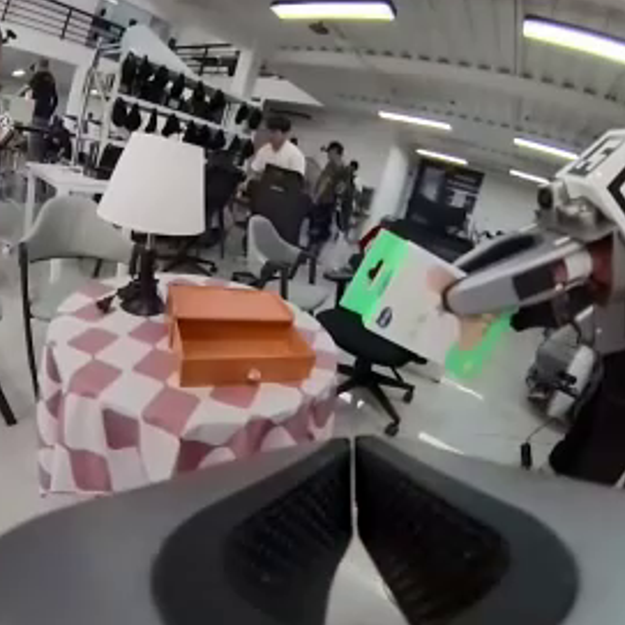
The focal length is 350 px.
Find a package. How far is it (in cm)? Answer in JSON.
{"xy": [397, 287], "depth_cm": 25.7}
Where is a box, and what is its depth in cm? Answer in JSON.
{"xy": [229, 335], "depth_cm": 66.3}
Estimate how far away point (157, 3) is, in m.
3.083
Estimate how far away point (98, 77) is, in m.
2.668
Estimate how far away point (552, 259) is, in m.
0.224
